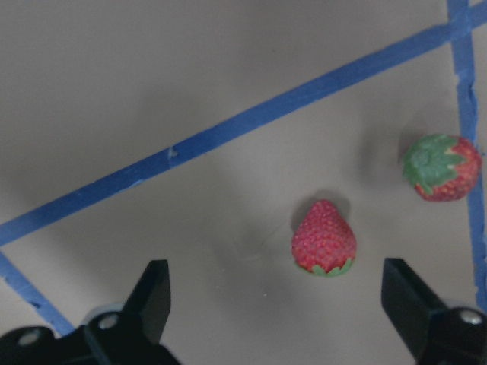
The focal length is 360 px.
Could you tell me the side and height adjustment to line the gripper up with the strawberry located at (323, 249)?
Options: 2.3 centimetres left, 0.6 centimetres up | 2.3 centimetres right, 0.6 centimetres up
Answer:
2.3 centimetres right, 0.6 centimetres up
After going 1.8 centimetres forward, am I still short of the strawberry located at (323, 249)?
Options: Yes | No
Answer:
No
